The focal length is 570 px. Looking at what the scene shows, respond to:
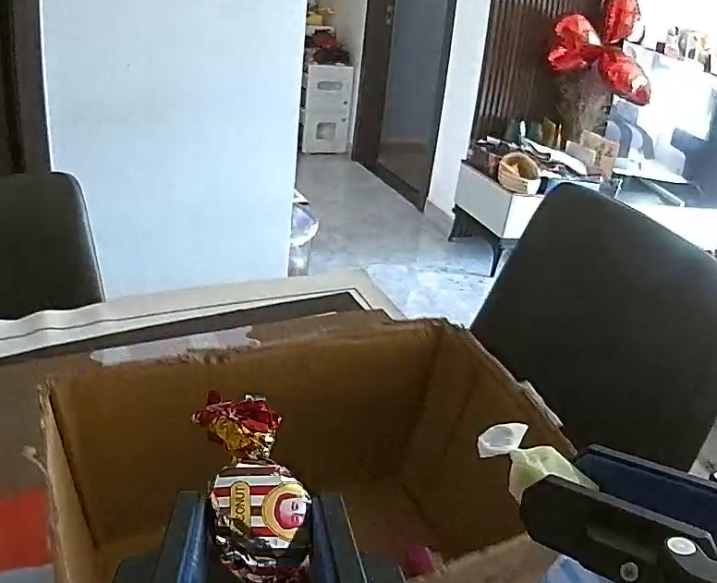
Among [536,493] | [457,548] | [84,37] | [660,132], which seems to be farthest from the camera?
[660,132]

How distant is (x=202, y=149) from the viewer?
1286mm

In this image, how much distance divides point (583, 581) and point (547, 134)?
2.465 m

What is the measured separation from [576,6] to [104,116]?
87.81 inches

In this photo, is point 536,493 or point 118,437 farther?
point 118,437

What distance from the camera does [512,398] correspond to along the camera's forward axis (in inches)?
11.60

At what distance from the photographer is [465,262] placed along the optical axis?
8.377 feet

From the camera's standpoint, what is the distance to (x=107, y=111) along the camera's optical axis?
44.64 inches

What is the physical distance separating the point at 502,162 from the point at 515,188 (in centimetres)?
12.3

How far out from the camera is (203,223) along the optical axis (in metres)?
1.382

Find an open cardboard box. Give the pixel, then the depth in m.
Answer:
(163, 468), 0.297 m

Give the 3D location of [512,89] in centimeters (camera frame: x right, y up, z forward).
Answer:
(73.3, 94.0, 245.9)

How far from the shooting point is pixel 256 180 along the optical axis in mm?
1391

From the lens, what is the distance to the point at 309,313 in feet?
2.000

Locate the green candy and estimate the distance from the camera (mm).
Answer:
[528, 464], 145 mm

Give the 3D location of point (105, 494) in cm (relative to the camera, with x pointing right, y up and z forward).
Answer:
(-14.4, -11.6, 28.8)

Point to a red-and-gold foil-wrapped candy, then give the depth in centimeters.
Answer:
[260,510], 10.9 centimeters

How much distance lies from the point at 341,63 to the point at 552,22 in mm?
1508

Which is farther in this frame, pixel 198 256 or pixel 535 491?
pixel 198 256

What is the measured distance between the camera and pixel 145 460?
0.945ft
